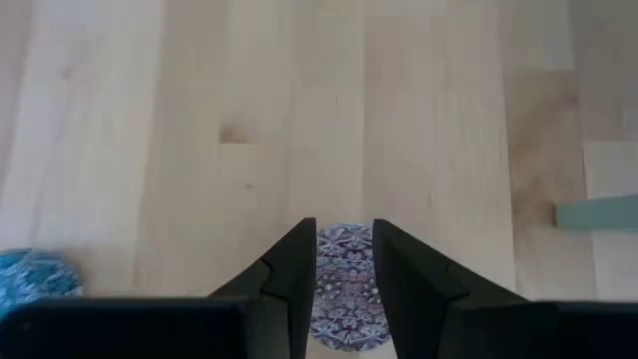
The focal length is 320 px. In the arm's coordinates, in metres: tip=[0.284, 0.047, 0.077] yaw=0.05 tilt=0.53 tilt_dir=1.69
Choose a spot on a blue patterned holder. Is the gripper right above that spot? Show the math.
Blue patterned holder: pixel (38, 277)
Where the gripper would land: (344, 234)
Offset right in the image ≈ -0.155 m
Offset up in the image ≈ -0.022 m
Image right, in the arm's axes = (cos(yaw), sin(yaw)) = (cos(0.05), sin(0.05)) = (0.999, 0.050)
Image up, in the arm's axes = (-sin(yaw), cos(yaw)) = (-0.050, 0.999)
Move = offset right · image right + offset up · image up = -0.155 · (0.999, 0.050) + (-0.022) · (-0.050, 0.999) = (-0.154, -0.030) m
New position = tip + move = (0.284, 0.047) + (-0.154, -0.030) = (0.130, 0.017) m
Distance to move = √((-0.154)² + (-0.030)²) = 0.157 m
Lined up (within 0.02 m)? 0.157 ≥ 0.02, so no
